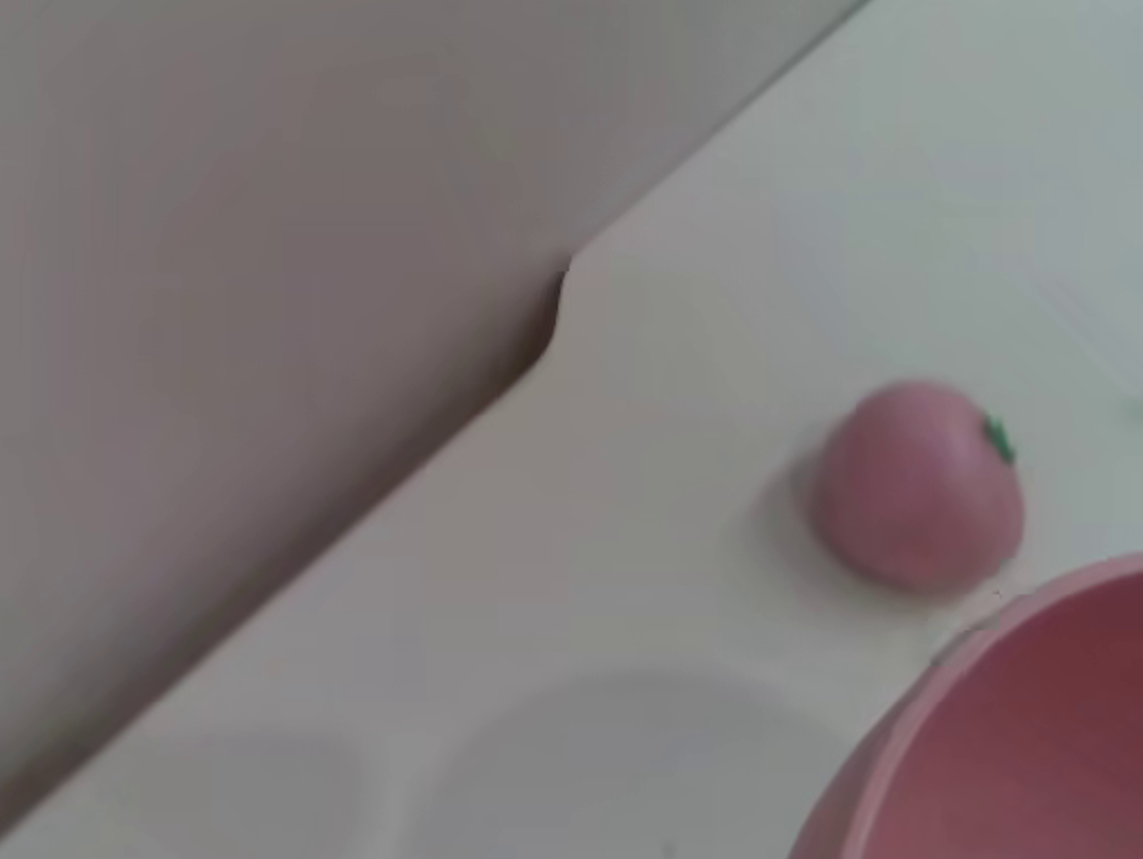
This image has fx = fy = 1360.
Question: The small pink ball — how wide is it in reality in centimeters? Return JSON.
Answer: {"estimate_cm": 6.1}

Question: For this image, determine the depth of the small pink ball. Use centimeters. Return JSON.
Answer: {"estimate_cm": 40.0}

